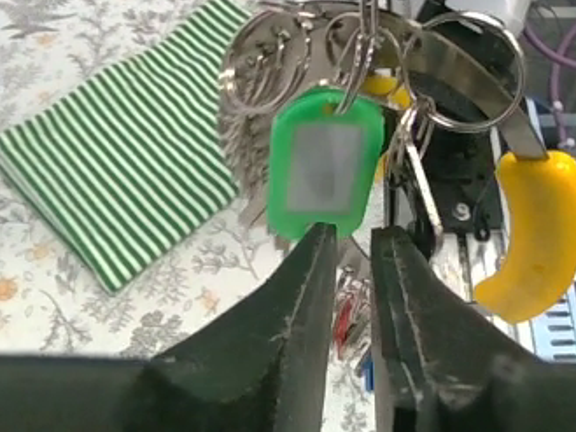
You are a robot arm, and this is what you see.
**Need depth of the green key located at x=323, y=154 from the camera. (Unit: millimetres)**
The depth is 126 millimetres.

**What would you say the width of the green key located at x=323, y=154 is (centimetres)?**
Approximately 2.0 centimetres.

